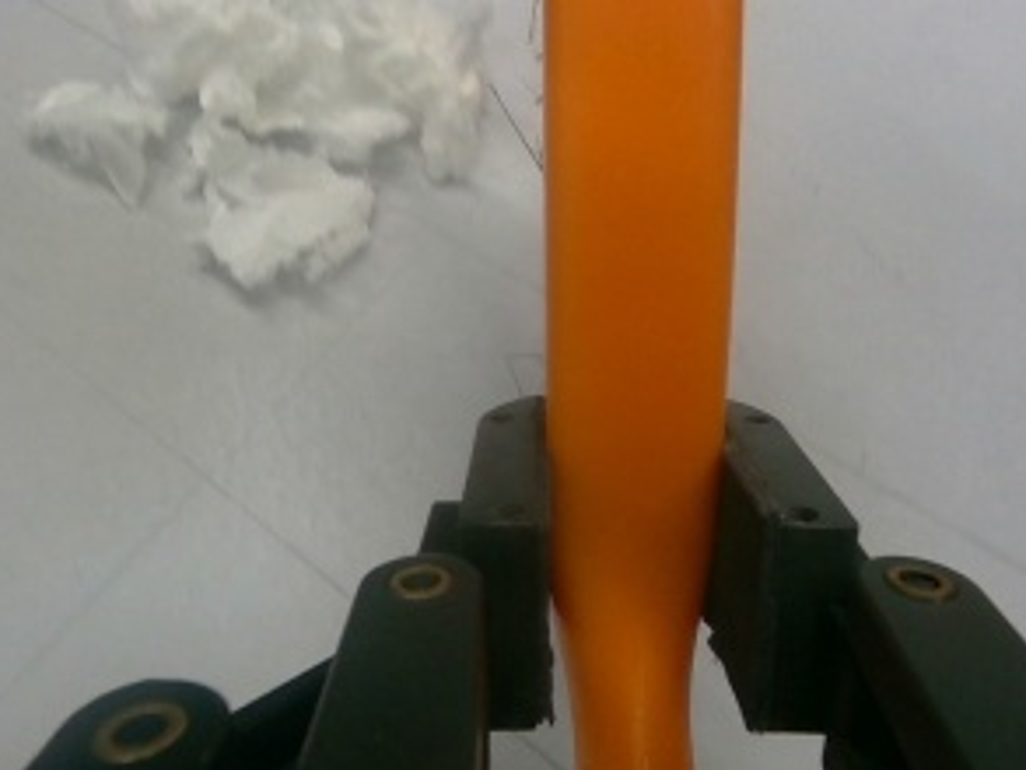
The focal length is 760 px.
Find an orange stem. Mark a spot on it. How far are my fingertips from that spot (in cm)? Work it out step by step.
Where the fingertips would meet: pixel (615, 463), depth ≈ 11.2 cm
Orange stem: pixel (639, 351), depth ≈ 8.6 cm
Ahead = object depth − fingertip depth = 8.6 − 11.2 = -2.6 cm
Right of the fingertips ≈ 0.1 cm
Down from the fingertips ≈ -1.4 cm
Total distance = √(ahead² + right² + down²) = √((-2.6)² + 0.1² + (-1.4)²) = 3.0 cm
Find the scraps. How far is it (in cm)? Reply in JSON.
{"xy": [271, 120], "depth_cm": 24.1}
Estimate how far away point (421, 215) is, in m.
0.22
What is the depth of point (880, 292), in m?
0.20
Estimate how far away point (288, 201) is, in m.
0.23
